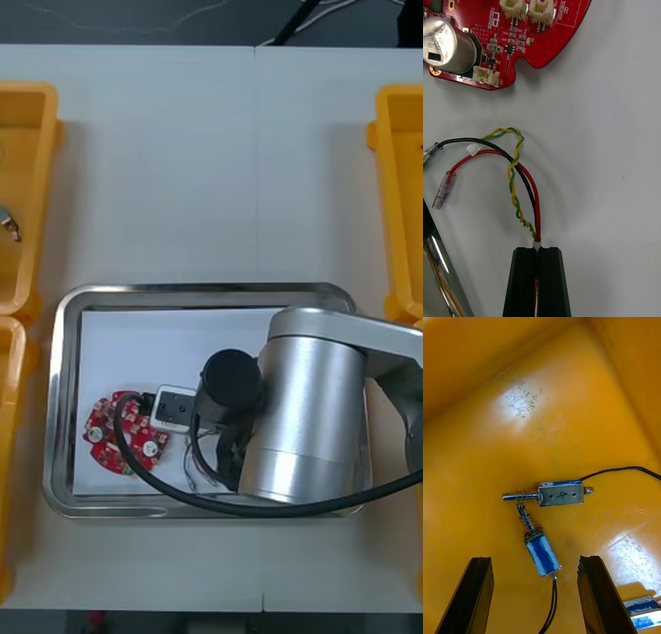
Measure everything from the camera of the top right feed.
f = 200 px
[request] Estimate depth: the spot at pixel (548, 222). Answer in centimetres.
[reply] 11.3 cm.
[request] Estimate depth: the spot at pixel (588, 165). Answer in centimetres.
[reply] 10.2 cm.
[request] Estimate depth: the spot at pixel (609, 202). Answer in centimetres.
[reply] 10.8 cm.
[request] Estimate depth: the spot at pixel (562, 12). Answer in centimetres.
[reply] 7.2 cm.
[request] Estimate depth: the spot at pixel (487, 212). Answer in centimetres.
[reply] 11.3 cm.
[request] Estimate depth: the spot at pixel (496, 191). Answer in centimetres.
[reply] 10.9 cm.
